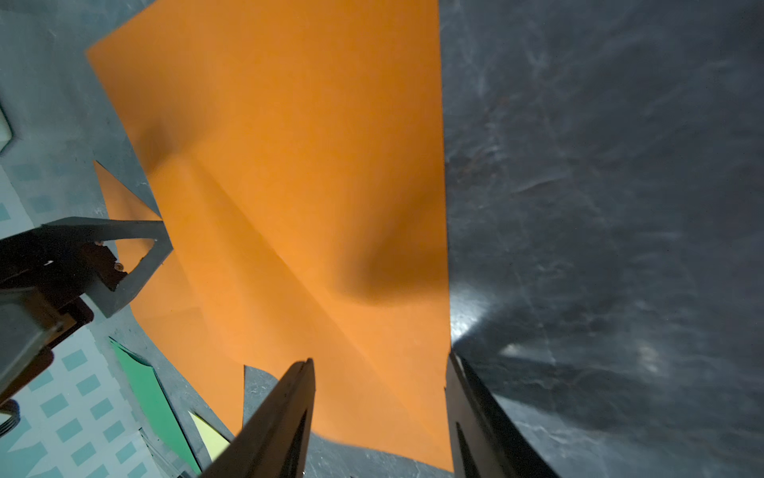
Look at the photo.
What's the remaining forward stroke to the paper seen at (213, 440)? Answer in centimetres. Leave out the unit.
10.8

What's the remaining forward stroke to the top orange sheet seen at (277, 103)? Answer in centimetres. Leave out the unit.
4.4

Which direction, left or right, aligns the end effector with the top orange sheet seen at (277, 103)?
left

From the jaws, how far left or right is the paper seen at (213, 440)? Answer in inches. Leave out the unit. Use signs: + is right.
-7.3

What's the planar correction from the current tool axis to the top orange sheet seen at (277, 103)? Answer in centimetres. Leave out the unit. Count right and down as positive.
(-3.7, -8.3)

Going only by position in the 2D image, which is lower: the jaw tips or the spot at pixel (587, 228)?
the jaw tips

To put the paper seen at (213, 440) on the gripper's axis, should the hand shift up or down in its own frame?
down

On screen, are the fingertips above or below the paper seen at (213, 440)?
above

